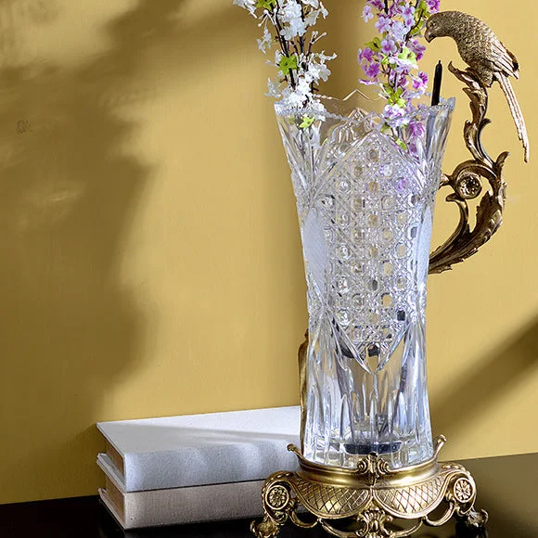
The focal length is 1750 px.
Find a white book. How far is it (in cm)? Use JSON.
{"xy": [201, 447], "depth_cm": 151.8}
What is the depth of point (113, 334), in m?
1.612
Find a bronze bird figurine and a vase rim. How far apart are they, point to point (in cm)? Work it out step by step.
Bronze bird figurine: at (482, 58), depth: about 144.0 cm
Vase rim: at (356, 107), depth: about 156.0 cm
Offset in the image plane: about 11.0 cm
Depth offset = 156.0 - 144.0 = 12.0 cm
Total distance = sqrt(offset in the image plane^2 + depth offset^2) = sqrt(11.0^2 + 12.0^2) = 16.3 cm
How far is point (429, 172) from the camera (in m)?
1.450
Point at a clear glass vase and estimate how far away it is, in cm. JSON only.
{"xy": [365, 278], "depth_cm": 143.9}
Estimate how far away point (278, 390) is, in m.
1.665
